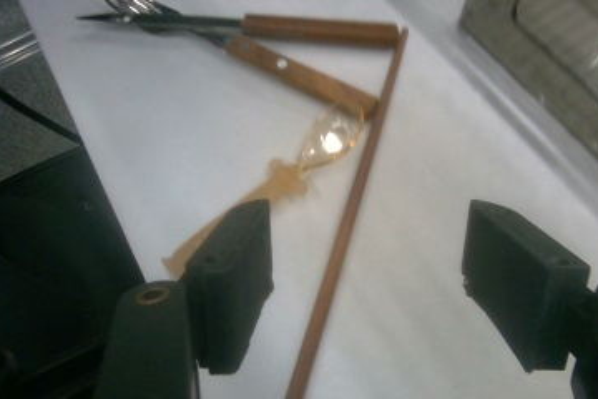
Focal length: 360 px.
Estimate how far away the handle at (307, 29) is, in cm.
22.4
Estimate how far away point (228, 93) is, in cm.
22.1
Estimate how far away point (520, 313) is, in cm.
7.7
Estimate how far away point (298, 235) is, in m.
0.191
